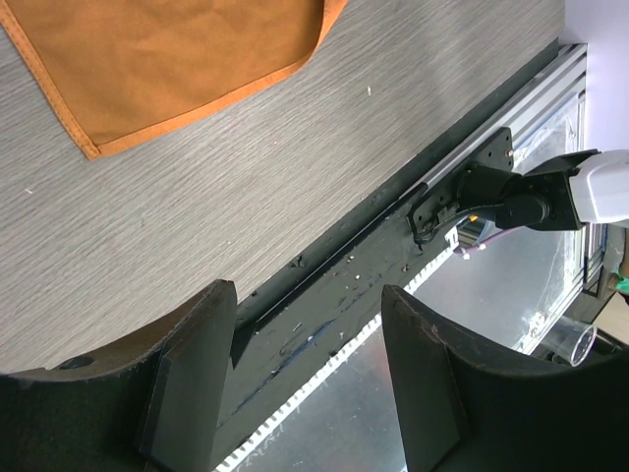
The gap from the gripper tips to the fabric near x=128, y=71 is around 20cm.
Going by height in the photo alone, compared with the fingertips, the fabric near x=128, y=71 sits higher.
